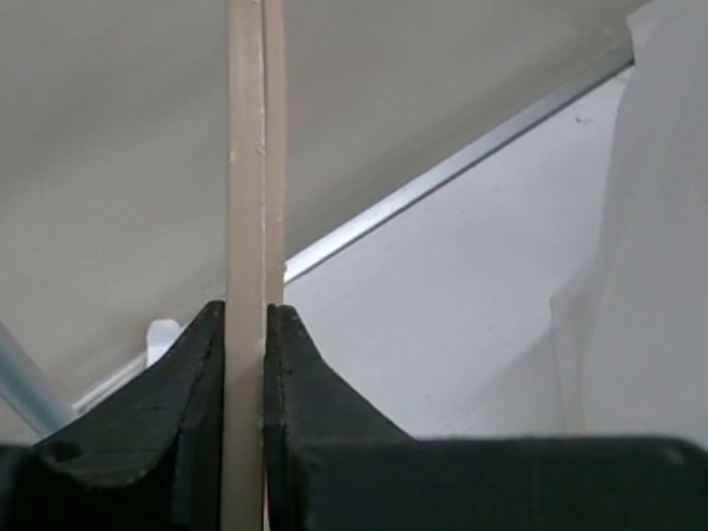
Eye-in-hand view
How far back from the lens is pixel (x=313, y=78)? Measure in centimeters.

56.5 centimeters

What depth does the camera see pixel (x=497, y=336) at? Measure in centimeters.

64.3 centimeters

Going by depth from the camera, is pixel (x=212, y=380) the nearer one relative to pixel (x=401, y=165)?

yes

the camera and pixel (x=134, y=49) more than 80 centimeters apart?

no

Report the depth value at pixel (x=474, y=358). Measure in centimeters.

63.2 centimeters

Estimate depth: pixel (x=389, y=35). Measure in centimeters.

58.9 centimeters

How far is it from pixel (x=134, y=49) over to pixel (x=212, y=380)? Measure in centimeters.

39.0 centimeters

